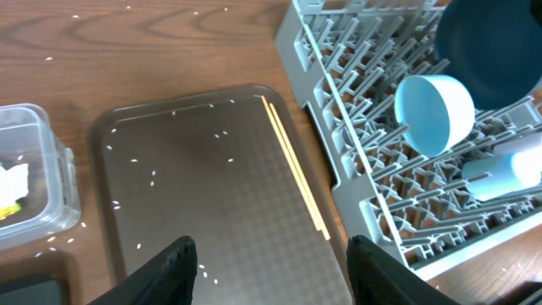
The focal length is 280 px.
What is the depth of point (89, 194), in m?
0.357
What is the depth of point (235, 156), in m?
0.427
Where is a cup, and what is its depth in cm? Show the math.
Position in the image: (434, 105)
Edges: (434, 75), (434, 155)
Apparent span = 155 − 75 = 80 px
Actual span ≈ 10.7 cm
Distance = focal length × actual span / apparent span = 280 × 10.7 / 80 = 37.5 cm
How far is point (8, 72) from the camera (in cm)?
38.7
